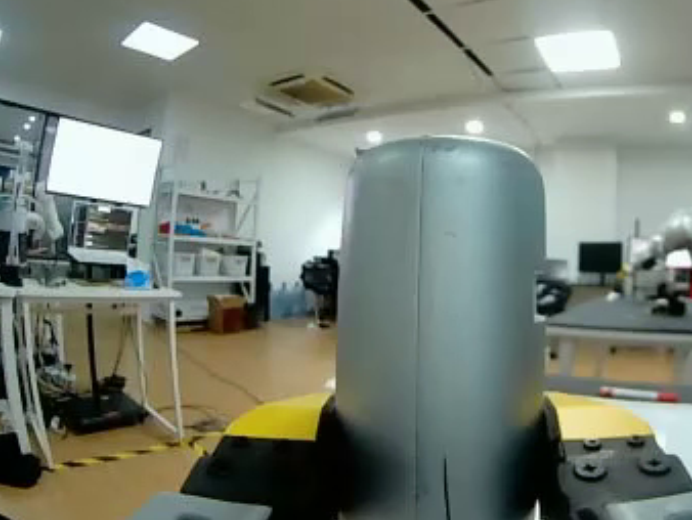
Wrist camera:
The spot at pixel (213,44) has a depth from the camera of 3.27 metres.
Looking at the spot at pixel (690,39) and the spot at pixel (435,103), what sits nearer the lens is the spot at pixel (690,39).
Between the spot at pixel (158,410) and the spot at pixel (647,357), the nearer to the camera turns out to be the spot at pixel (158,410).
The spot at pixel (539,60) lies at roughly 3.03 metres from the camera.
